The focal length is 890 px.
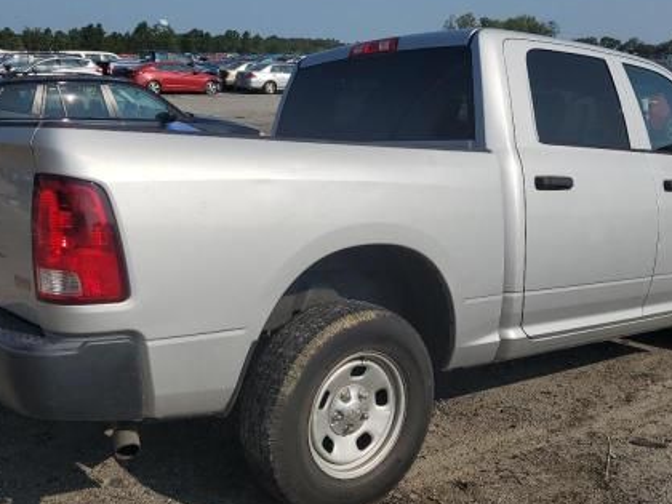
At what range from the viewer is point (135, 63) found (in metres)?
41.8

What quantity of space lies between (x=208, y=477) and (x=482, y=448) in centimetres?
127

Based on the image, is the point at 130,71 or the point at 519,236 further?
the point at 130,71

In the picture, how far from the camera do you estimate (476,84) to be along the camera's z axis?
4052 millimetres

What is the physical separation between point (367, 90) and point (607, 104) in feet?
4.08

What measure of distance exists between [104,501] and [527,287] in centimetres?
201

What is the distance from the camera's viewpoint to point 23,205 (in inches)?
116

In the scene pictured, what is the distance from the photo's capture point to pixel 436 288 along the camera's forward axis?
3741 millimetres

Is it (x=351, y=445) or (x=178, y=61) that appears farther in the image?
(x=178, y=61)

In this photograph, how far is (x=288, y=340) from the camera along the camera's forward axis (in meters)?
3.24

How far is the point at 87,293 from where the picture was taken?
2.82m

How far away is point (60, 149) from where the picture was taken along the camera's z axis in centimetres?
280

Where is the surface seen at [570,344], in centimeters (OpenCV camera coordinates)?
(115, 45, 432)

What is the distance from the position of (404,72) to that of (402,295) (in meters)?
1.19

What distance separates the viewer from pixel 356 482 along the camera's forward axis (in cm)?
343

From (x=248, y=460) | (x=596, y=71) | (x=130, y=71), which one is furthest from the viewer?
(x=130, y=71)

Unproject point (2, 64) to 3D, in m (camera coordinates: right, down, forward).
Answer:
(-12.93, -7.26, 35.21)

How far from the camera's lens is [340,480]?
3.40m

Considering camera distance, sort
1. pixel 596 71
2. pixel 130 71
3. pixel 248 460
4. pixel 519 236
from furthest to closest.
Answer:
pixel 130 71 > pixel 596 71 > pixel 519 236 > pixel 248 460

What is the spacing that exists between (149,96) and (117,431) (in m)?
10.7

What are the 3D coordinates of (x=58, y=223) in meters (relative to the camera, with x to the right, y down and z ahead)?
(-0.87, -0.09, 2.82)

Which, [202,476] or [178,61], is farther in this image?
[178,61]

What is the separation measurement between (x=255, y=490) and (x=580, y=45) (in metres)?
2.72
